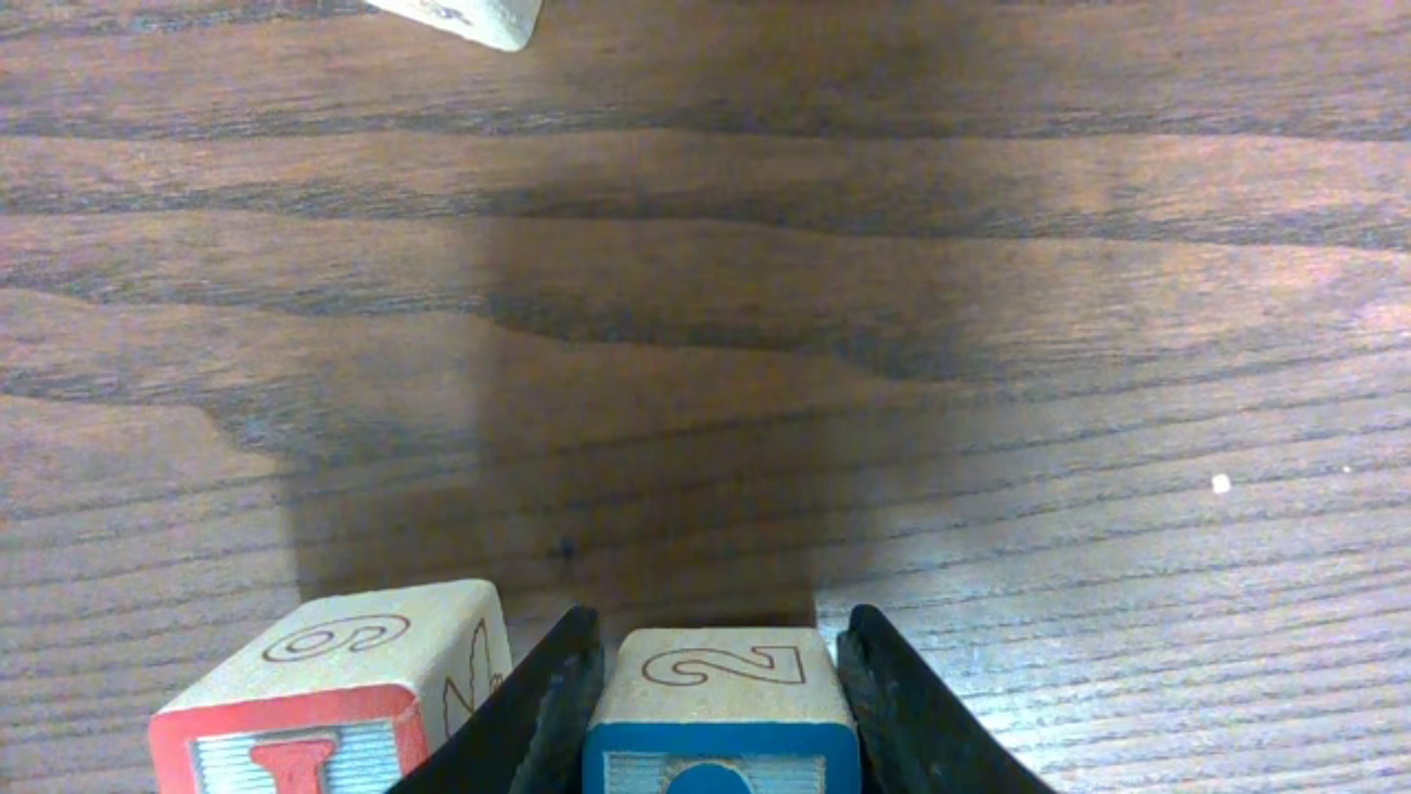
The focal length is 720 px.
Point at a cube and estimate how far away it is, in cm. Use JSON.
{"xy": [722, 717], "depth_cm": 7.8}
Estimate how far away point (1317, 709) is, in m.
0.111
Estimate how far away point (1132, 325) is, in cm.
10.3
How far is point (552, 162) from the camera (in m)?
0.099
